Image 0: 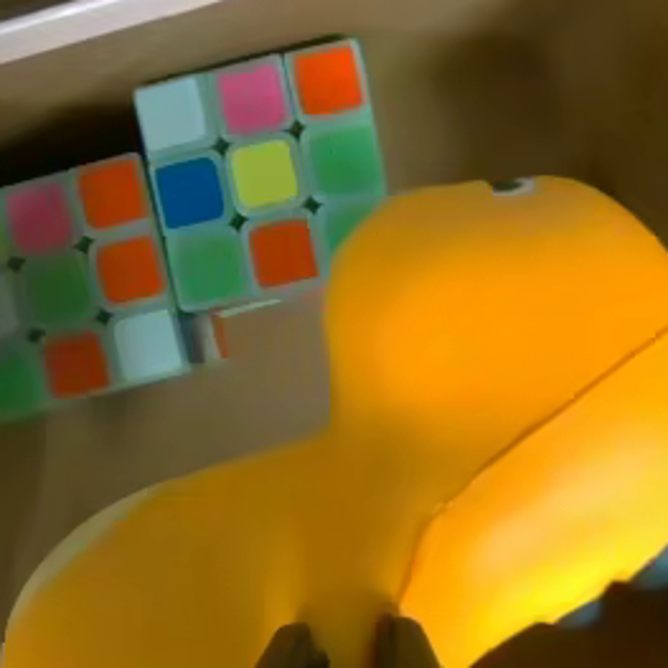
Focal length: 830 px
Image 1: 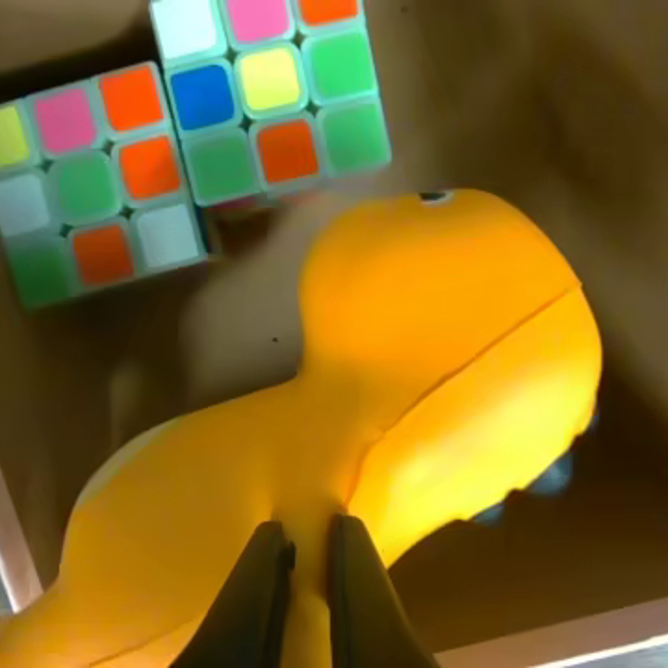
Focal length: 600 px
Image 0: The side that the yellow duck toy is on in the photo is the right.
